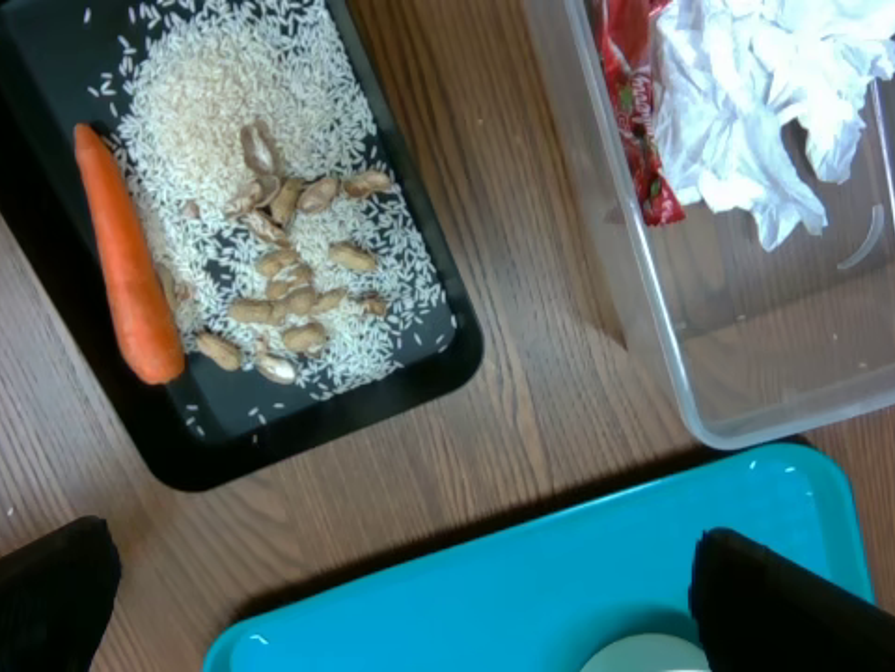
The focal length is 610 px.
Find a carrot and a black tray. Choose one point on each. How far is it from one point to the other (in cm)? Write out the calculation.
Carrot: pixel (140, 316), depth ≈ 30.7 cm
Black tray: pixel (200, 450), depth ≈ 35.0 cm
Gap in the image plane ≈ 7.8 cm
Depth gap = 35.0 − 30.7 = 4.3 cm
Straight-line distance = √(gap in the image plane² + depth gap²) = √(7.8² + 4.3²) = 8.9 cm
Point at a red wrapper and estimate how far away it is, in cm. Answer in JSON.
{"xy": [634, 68], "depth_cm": 27.2}
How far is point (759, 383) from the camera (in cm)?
35.6
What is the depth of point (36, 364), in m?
0.34
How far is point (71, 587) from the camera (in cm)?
8.3
